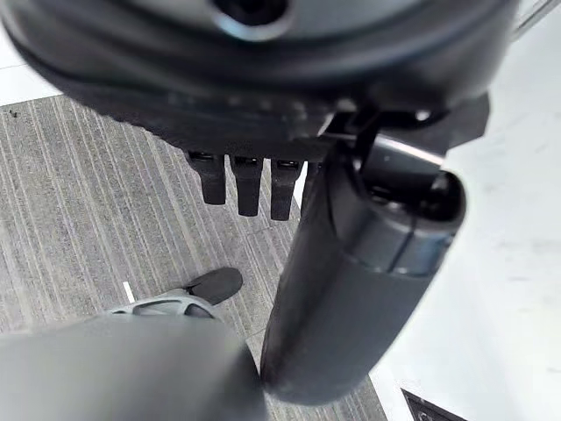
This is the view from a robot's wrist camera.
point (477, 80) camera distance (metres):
0.052
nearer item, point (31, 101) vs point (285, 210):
point (285, 210)
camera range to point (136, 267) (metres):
0.547
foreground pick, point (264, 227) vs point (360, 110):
point (360, 110)
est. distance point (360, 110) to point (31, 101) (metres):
0.769
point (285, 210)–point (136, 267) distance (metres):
0.517
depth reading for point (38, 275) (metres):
0.493
